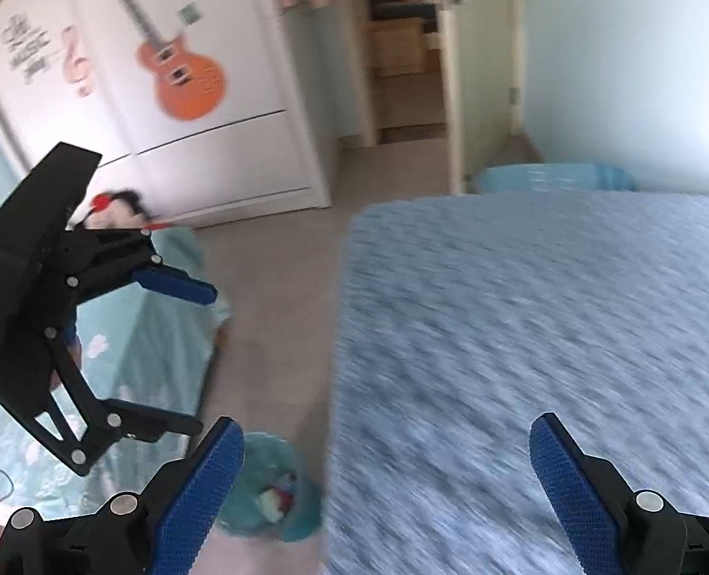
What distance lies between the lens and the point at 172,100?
57.59 inches

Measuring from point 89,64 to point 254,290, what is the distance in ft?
4.363

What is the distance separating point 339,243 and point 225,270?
0.494 metres

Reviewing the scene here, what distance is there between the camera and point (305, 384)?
1.164 meters

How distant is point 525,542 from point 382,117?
2530 millimetres

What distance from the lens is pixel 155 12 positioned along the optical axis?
1.155 meters

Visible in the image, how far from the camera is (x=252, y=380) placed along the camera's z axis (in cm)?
121.1

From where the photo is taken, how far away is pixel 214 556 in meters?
0.835

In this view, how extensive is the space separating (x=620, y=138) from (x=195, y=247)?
1354 millimetres

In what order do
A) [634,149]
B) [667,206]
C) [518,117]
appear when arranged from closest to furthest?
[667,206] < [634,149] < [518,117]

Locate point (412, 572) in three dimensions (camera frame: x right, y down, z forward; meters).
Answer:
(0.033, 0.174, 0.199)

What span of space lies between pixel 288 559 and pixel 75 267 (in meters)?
0.913

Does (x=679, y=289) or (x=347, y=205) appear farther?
(x=347, y=205)

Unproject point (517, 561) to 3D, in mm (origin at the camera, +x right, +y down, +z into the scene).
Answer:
(98, 167, 188)

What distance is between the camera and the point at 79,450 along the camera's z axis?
0.477ft

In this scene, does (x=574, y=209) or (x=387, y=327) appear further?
(x=574, y=209)

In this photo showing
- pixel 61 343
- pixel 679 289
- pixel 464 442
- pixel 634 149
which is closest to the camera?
pixel 61 343

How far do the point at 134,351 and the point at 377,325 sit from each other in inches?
30.83

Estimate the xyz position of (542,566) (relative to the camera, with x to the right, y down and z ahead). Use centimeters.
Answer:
(11.3, 17.1, 18.1)

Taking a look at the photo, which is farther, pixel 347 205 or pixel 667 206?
pixel 347 205

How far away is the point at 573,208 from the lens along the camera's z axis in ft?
1.301

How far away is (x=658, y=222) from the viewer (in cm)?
35.9

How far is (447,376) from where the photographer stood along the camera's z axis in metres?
0.291
